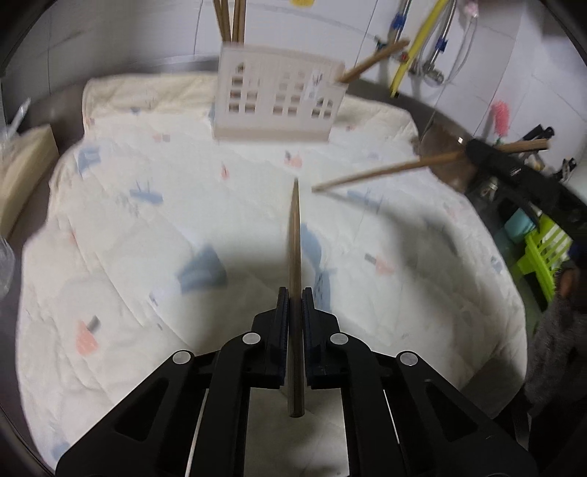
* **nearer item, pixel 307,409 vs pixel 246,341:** pixel 246,341
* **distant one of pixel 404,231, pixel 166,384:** pixel 404,231
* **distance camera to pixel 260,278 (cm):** 17
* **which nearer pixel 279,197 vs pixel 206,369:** pixel 206,369
